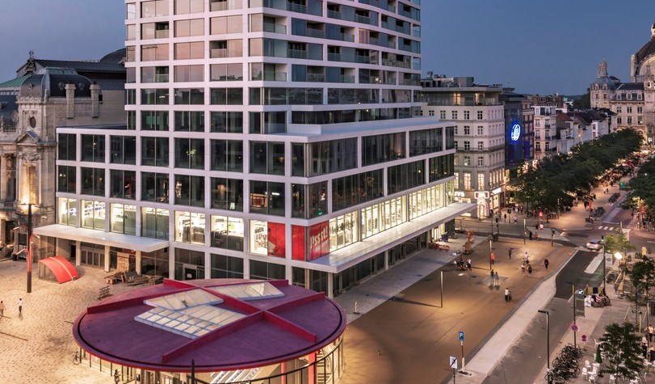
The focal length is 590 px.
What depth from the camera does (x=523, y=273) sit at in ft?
236

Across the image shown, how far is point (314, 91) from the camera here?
67.1 meters

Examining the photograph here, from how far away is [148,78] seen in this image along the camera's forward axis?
69.2 metres

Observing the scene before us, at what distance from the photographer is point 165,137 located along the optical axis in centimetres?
6704

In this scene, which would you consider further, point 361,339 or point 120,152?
point 120,152

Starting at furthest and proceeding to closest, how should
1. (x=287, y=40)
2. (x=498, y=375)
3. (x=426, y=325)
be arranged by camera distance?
(x=287, y=40) → (x=426, y=325) → (x=498, y=375)

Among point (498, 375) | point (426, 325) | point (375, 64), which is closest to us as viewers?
point (498, 375)

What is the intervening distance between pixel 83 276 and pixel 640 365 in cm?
5782

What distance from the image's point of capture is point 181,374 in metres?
38.5

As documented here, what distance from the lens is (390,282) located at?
67.5 m

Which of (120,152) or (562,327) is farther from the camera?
(120,152)

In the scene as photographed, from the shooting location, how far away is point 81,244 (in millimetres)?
74347

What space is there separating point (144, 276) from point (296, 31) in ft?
108

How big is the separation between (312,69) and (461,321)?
32.1 m

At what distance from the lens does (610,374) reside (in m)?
43.3

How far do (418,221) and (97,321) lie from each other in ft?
151

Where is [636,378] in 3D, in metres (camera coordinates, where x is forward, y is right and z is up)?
(40.97, 21.22, -12.79)

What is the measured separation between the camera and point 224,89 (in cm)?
6350

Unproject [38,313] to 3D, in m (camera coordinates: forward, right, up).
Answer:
(57.48, -28.12, -11.76)

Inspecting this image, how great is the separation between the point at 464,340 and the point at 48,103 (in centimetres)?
6111

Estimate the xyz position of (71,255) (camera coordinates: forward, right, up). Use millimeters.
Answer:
(77258, -33550, -8342)

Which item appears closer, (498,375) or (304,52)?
(498,375)

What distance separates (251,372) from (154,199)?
3572 cm
